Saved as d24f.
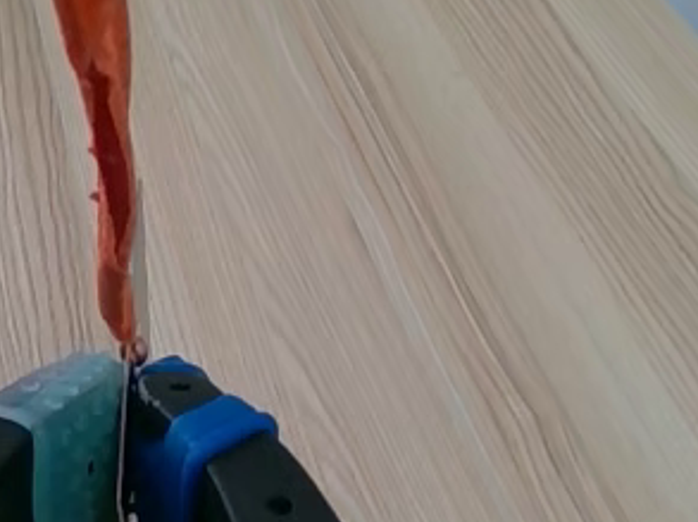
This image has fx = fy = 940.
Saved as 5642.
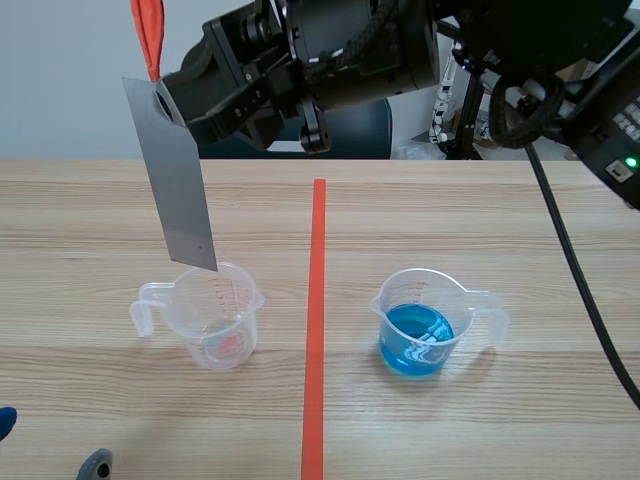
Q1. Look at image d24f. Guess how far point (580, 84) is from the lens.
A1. 593 mm

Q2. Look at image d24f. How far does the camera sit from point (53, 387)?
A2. 105 mm

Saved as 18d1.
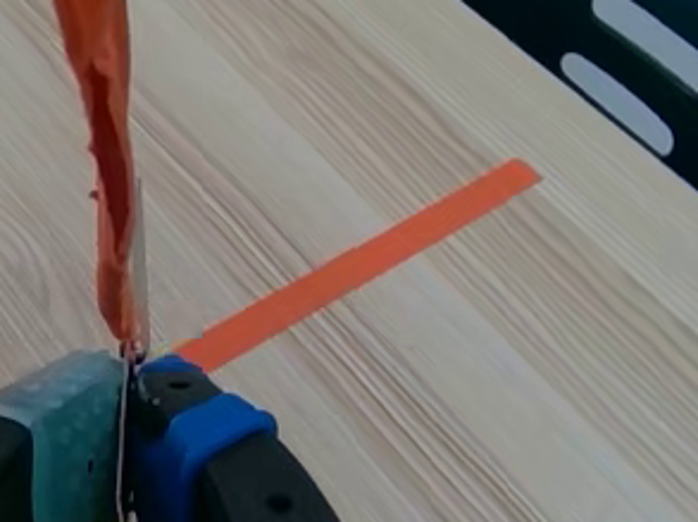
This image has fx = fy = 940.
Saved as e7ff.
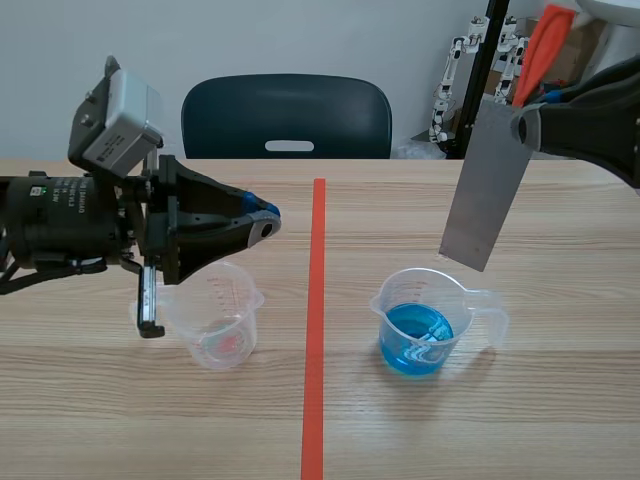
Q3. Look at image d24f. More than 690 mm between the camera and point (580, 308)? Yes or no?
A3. no

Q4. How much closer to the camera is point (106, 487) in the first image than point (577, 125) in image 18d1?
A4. 429 mm

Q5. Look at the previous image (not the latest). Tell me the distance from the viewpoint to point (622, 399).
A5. 441 mm

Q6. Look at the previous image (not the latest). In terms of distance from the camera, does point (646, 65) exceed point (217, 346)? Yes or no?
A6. yes

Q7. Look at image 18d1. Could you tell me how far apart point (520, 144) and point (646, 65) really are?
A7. 218 mm

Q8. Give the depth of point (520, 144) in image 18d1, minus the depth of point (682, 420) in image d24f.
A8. 82 mm

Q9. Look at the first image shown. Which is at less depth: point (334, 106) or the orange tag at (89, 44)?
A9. the orange tag at (89, 44)

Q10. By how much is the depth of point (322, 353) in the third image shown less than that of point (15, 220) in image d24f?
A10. 76 mm

